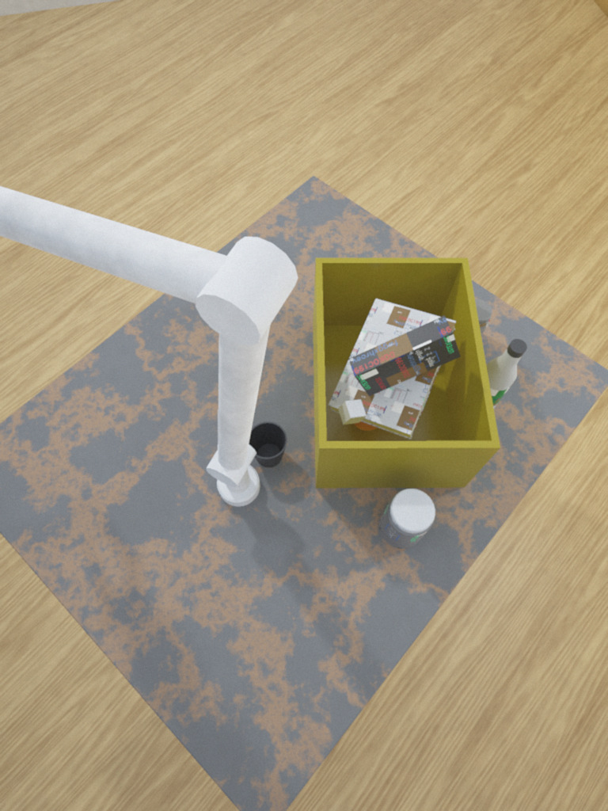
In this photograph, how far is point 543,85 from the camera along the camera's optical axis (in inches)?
121.63

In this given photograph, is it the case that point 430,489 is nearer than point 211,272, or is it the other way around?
point 211,272

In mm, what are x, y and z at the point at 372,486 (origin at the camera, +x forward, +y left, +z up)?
(1104, -137, -162)

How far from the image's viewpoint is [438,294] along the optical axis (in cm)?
117.2

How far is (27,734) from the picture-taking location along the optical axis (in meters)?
1.716

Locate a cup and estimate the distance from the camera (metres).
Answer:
(268,443), 1.144 metres

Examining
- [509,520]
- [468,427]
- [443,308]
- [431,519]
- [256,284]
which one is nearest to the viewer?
[256,284]

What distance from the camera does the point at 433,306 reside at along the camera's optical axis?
1.211m

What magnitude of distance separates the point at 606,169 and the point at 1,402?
3048 mm

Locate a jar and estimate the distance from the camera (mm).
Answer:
(407, 518), 949 mm

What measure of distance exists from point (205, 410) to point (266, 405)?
131 mm

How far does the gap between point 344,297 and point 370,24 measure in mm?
2987

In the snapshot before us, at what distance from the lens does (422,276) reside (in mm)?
1118

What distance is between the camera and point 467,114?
2978mm

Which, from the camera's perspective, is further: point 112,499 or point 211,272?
point 112,499

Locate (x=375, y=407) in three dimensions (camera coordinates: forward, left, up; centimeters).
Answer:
(102.2, -13.2, -0.4)

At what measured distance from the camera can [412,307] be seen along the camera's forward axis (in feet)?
3.987

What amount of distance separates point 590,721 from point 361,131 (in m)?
2.774

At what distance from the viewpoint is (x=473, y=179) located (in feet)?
9.082
